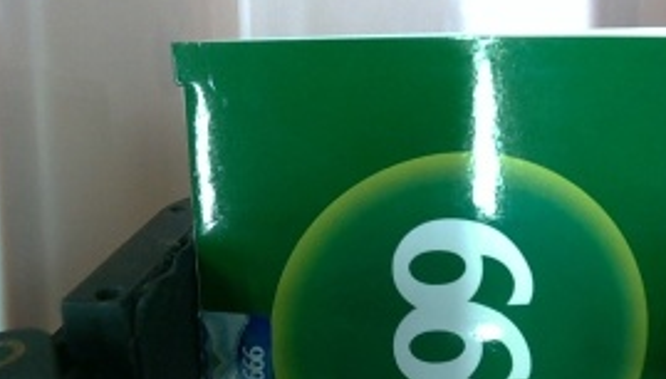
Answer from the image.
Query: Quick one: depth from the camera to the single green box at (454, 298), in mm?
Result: 71 mm, roughly.
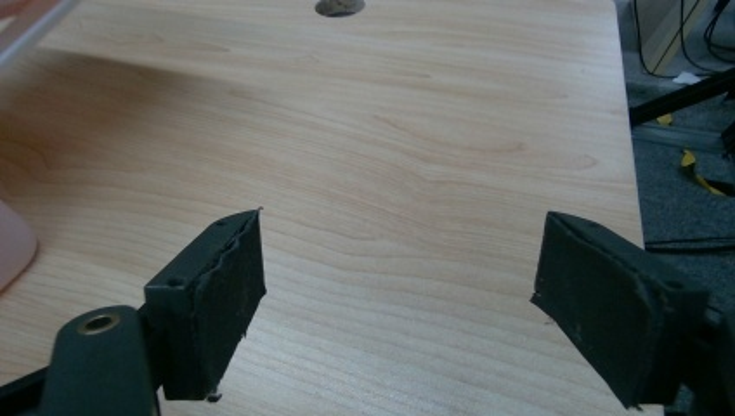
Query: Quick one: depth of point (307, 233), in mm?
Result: 205 mm, roughly.
